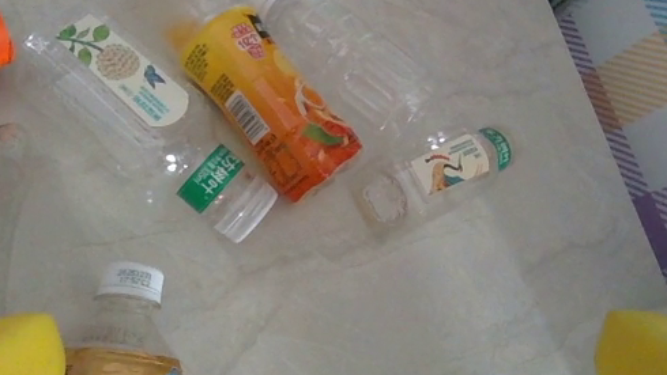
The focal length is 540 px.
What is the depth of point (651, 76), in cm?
64.0
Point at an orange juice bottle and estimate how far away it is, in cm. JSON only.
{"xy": [302, 143], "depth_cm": 33.1}
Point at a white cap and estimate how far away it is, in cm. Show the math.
Location: (124, 279)
Edge pixels: (102, 277), (162, 285)
Apparent span = sqrt((162 - 102)**2 + (285 - 277)**2) = 61 px
Physical span ~ 2.9 cm
Depth = focal length * physical span / apparent span = 540 * 2.9 / 61 = 25.7 cm
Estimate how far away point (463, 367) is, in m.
0.38
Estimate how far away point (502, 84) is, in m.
0.56
